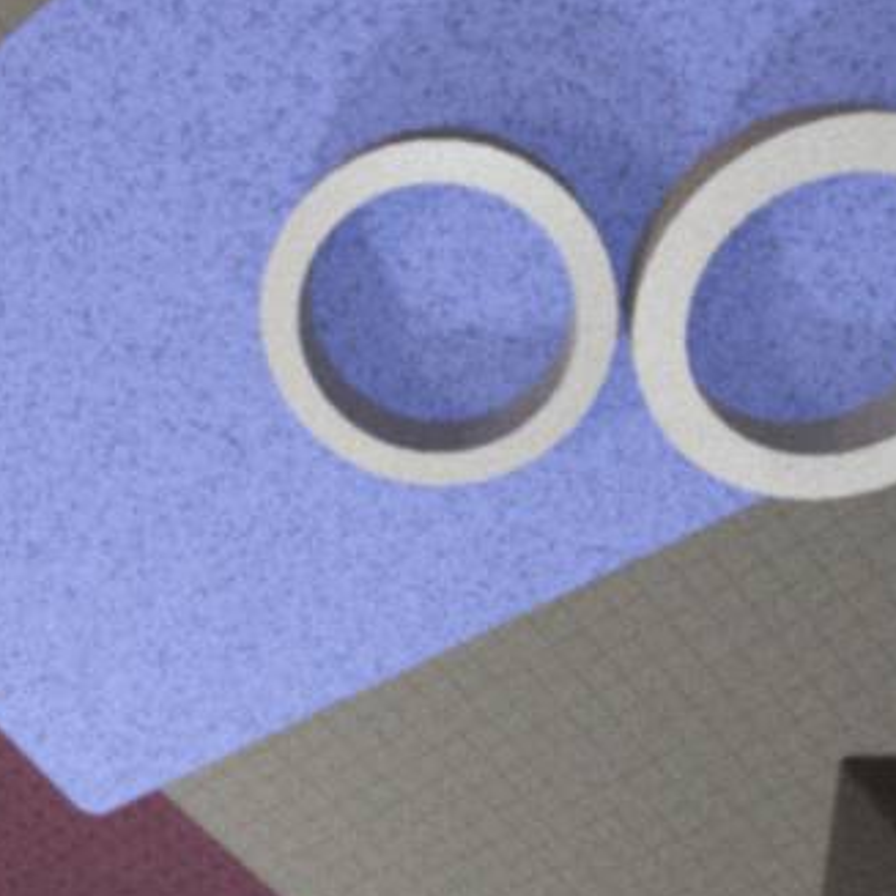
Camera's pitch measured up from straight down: 25°
